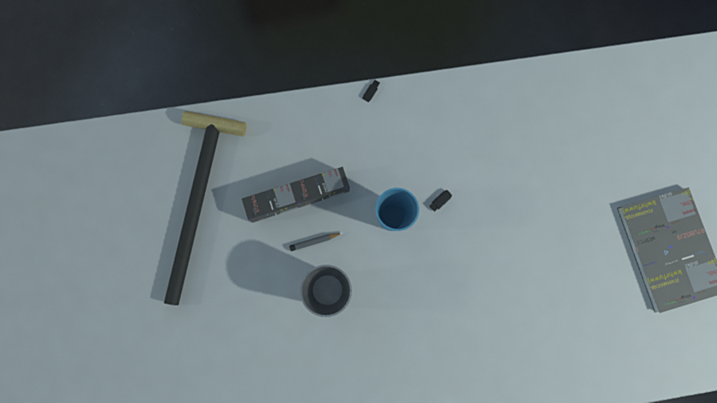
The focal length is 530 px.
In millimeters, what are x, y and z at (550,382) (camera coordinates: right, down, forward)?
(331, 314, 911)

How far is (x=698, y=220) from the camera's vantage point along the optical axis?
949 mm

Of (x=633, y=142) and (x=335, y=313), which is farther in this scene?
(x=633, y=142)

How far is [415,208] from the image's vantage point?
0.858 metres

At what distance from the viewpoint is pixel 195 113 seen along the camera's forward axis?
0.941m

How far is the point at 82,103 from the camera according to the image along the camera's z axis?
1.811 metres

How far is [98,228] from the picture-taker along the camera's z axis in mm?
926

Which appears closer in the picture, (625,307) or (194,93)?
(625,307)

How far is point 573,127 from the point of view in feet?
3.232

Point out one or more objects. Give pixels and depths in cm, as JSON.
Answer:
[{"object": "marker", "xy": [313, 241], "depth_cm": 92.4}, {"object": "box", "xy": [296, 194], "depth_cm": 90.1}, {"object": "cup", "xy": [397, 209], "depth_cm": 94.5}]

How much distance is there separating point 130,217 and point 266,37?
3.693ft

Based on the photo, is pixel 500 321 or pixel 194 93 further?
pixel 194 93

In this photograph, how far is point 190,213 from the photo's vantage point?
91.0 centimetres

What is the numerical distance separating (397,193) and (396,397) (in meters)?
0.349

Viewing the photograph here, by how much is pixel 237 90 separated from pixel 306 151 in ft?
3.218

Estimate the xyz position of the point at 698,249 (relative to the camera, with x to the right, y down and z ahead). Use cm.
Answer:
(60.8, 8.6, 94.1)

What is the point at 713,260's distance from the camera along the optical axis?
3.079 ft

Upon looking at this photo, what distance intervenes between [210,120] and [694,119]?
0.901 meters
